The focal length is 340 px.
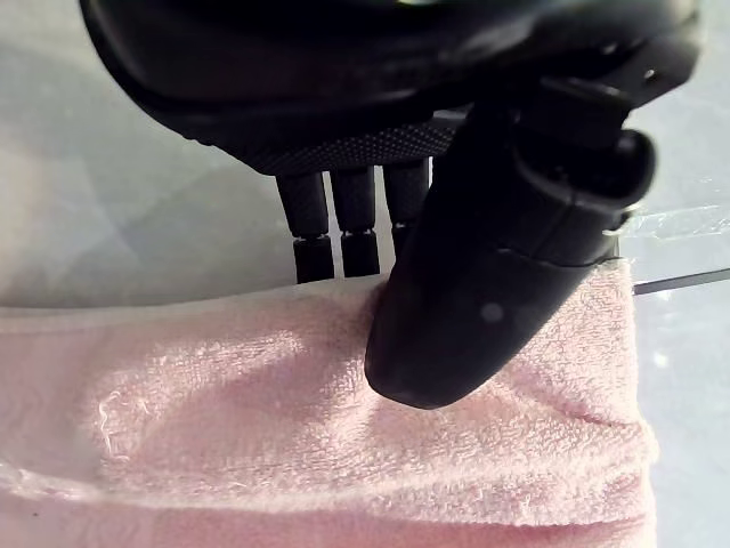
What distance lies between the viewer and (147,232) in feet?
0.629

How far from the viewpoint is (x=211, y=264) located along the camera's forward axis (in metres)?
0.195

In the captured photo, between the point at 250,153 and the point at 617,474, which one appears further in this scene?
the point at 617,474

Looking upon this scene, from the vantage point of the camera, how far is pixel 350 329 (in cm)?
11.2

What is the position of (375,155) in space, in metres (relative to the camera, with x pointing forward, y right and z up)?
(0.074, -0.001, 0.029)

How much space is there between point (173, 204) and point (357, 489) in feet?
0.571

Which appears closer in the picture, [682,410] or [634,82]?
[634,82]

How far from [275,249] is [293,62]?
0.526 ft

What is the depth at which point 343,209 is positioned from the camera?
0.131m

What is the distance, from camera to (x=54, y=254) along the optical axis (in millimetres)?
188

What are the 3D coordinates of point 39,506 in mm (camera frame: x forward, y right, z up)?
(145, -147, -92)

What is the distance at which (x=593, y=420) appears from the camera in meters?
0.115

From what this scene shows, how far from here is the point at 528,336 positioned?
0.208ft

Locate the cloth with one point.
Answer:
[286, 434]

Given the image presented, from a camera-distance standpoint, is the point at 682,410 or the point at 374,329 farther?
the point at 682,410

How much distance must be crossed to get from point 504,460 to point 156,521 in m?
0.134

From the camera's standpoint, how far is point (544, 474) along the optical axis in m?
0.116

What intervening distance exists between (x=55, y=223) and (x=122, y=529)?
0.524 ft
